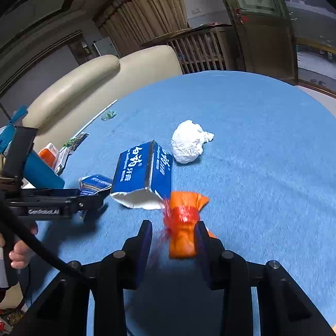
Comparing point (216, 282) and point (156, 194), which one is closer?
point (216, 282)

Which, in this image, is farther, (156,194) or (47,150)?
(47,150)

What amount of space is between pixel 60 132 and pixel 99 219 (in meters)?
0.621

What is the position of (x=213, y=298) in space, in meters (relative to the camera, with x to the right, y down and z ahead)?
(0.041, 0.118, 0.103)

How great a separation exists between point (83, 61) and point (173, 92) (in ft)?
14.670

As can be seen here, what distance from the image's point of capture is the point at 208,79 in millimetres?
456

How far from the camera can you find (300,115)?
0.215 meters

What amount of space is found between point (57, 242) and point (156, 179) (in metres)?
0.218

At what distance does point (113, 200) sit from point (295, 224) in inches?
9.52

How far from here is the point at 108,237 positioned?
0.185 meters

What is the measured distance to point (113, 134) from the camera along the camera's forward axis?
39.1cm

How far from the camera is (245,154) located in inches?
7.88

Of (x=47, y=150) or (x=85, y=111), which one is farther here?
(x=85, y=111)

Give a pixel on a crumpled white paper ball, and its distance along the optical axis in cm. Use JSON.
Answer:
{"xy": [189, 144], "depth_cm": 21.2}

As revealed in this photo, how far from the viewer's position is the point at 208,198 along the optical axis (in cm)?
17.4

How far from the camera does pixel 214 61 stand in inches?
65.82

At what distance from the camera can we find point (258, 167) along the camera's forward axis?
17.9 centimetres

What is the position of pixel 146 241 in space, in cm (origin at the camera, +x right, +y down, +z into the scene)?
(-1.4, 4.7, 9.5)

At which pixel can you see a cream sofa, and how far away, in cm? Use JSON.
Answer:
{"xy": [86, 85], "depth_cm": 59.4}
